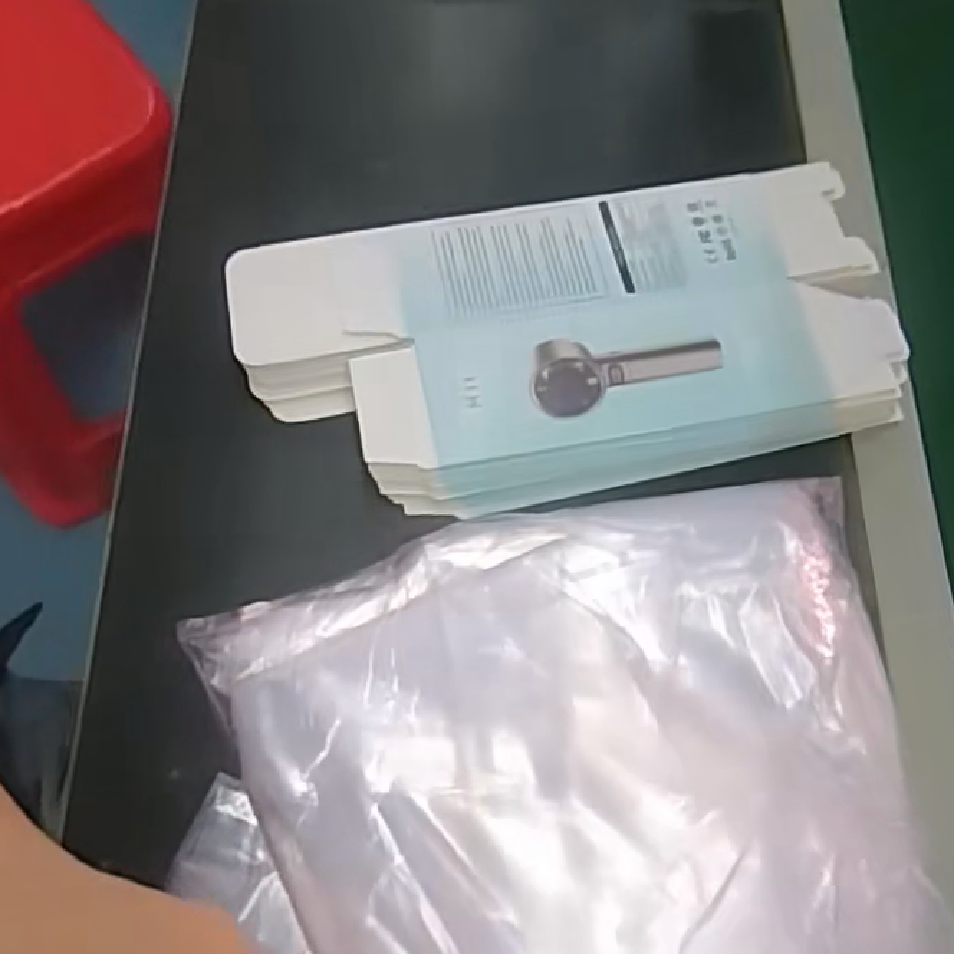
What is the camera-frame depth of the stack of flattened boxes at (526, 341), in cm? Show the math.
Edges: (256, 397), (887, 302)
Actual size across the view ≈ 27.1 cm
Size in the image = √((887 - 256)² + (397 - 302)²) = 638 px
Focal length ≈ 910 px
Distance = focal length × actual size / size in the image = 910 × 27.1 / 638 = 38.7 cm
